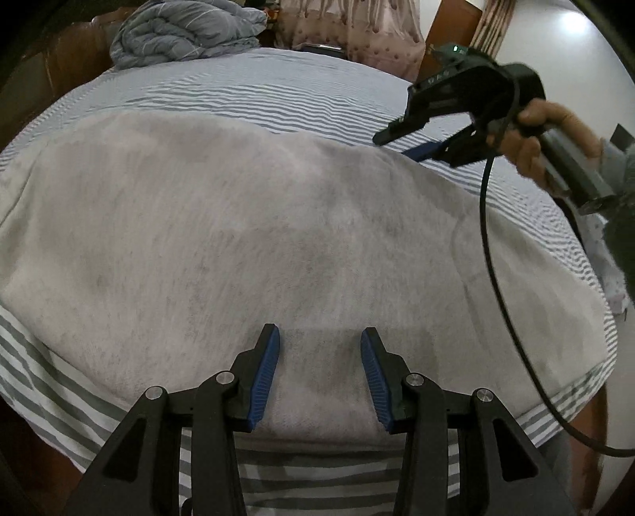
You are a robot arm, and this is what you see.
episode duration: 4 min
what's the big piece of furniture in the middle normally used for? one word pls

Sleeping

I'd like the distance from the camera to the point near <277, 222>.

I'd estimate 0.153 metres.

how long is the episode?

4 min

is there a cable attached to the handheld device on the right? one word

Yes

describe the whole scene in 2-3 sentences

A light grey cloth or blanket is spread out over a striped sheet on a bed, with black gripper jaws with blue pads in the foreground. On the right, a hand holds another black gripper device with a cable trailing from it. A bundled grey cover and patterned curtains are in the background.

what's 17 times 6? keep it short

102

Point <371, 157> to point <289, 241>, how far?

About 0.129 metres apart.

